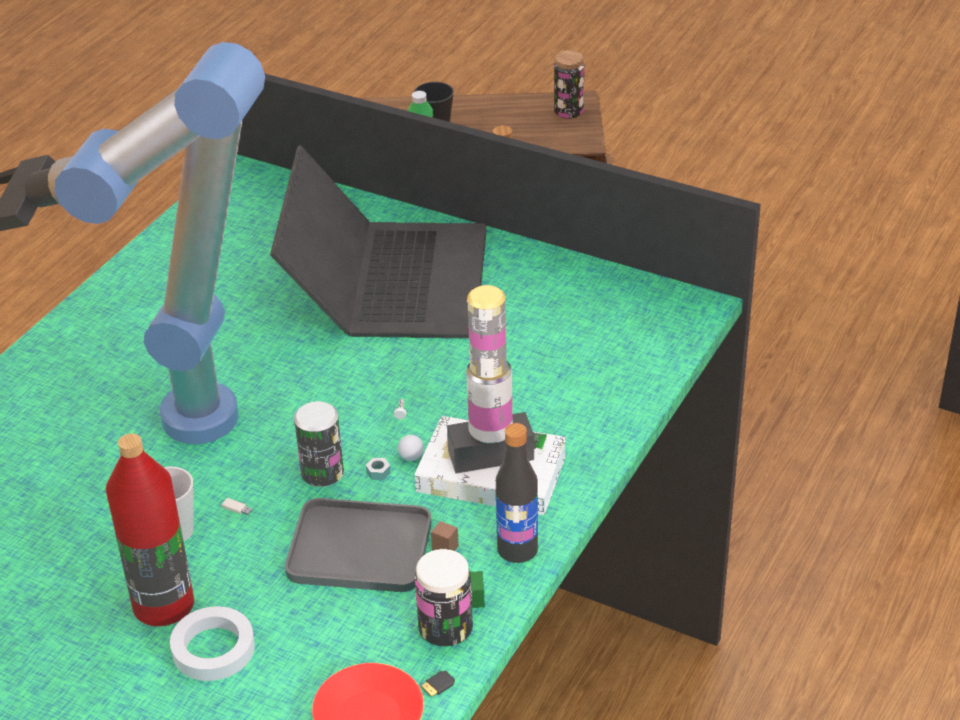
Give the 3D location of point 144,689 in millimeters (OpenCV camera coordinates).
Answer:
(-454, 446, 2358)

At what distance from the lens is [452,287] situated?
3013 millimetres

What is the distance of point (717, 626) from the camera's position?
351.1 centimetres

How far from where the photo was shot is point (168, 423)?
2.73 metres

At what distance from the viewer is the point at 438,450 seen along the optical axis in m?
2.66

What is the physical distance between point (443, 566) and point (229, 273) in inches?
36.82

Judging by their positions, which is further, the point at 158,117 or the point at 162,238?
the point at 162,238

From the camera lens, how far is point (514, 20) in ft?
18.30

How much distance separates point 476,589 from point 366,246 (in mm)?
879

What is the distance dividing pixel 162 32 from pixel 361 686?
12.018 ft

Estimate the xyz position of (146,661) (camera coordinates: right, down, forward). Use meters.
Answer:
(-0.458, 0.414, 2.396)

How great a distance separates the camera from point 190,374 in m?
2.67

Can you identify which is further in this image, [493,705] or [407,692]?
[493,705]

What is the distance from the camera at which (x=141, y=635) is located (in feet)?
7.98

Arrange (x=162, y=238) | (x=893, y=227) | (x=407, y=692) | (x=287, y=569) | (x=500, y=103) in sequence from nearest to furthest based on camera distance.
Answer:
(x=407, y=692) → (x=287, y=569) → (x=162, y=238) → (x=500, y=103) → (x=893, y=227)

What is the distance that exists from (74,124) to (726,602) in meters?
2.59

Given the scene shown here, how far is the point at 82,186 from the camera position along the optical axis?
2.38 metres
